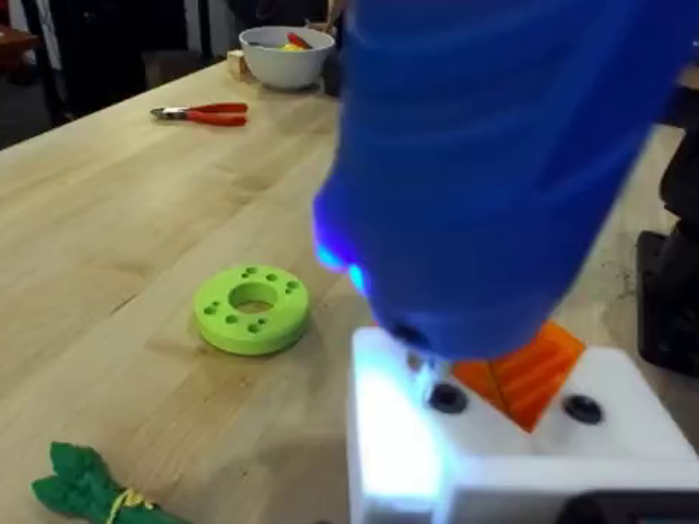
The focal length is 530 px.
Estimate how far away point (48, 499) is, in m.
0.282
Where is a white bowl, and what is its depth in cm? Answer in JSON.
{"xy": [289, 70], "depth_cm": 82.0}
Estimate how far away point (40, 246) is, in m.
0.482
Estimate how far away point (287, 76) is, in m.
0.830
